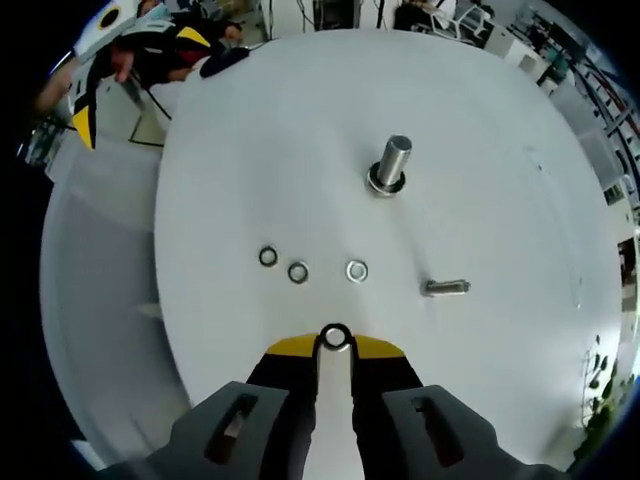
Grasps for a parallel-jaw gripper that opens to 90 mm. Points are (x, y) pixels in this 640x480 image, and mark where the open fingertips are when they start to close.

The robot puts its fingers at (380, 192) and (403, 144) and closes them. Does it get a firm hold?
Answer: Yes

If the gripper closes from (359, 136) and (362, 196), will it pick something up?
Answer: No

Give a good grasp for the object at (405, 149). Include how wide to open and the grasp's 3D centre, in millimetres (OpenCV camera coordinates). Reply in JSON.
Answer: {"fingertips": [[353, 156], [425, 169]], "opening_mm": 62, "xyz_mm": [53, -68, 160]}

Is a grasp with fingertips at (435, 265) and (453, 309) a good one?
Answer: Yes

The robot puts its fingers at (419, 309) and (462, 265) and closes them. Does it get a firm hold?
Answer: Yes

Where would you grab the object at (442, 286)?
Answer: [[418, 283], [467, 293]]

